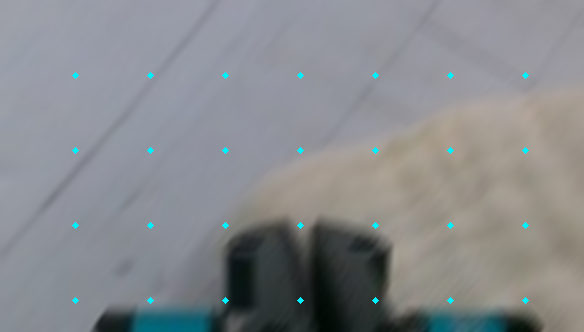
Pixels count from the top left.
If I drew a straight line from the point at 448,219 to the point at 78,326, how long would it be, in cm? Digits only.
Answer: 6.6
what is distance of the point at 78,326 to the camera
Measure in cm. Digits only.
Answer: 11.5
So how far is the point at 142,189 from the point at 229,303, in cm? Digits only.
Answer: 4.1
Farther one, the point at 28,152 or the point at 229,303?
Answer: point at 28,152
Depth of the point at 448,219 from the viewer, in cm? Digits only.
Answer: 13.0
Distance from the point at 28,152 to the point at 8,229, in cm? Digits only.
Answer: 1.5
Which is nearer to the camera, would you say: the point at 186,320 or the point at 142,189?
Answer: point at 186,320
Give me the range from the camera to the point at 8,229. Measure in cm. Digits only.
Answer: 12.2
